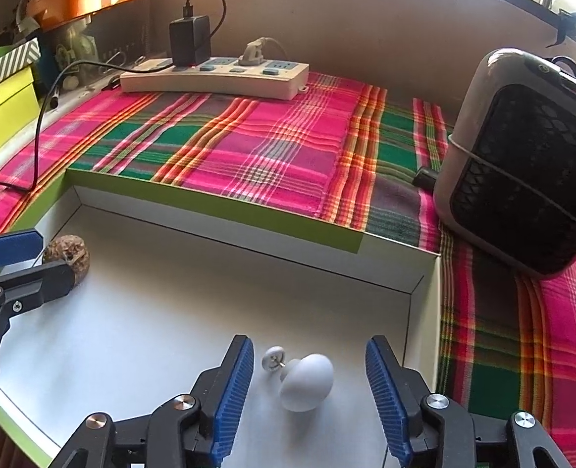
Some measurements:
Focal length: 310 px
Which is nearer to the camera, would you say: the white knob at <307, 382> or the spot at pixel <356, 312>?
white knob at <307, 382>
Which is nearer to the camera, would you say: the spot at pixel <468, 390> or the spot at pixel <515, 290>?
spot at pixel <468, 390>
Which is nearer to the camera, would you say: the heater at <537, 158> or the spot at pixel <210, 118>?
heater at <537, 158>
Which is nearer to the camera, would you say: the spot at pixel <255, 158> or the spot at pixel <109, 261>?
spot at pixel <109, 261>
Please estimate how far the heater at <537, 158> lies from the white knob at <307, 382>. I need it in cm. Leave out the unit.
16.0
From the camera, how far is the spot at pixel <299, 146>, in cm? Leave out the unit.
24.7
